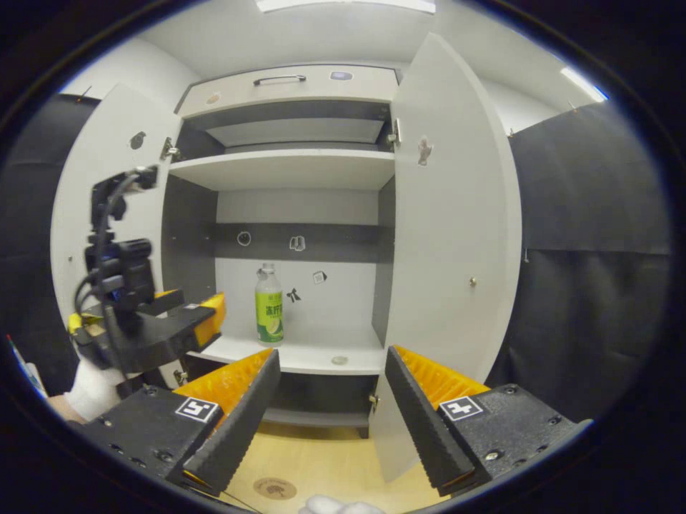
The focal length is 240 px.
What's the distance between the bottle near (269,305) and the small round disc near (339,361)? 211 mm.
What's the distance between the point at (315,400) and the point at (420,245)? 570 mm.
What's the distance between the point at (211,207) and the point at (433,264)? 637 mm.
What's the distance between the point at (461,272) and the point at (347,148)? 634 mm.
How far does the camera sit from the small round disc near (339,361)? 445 mm.
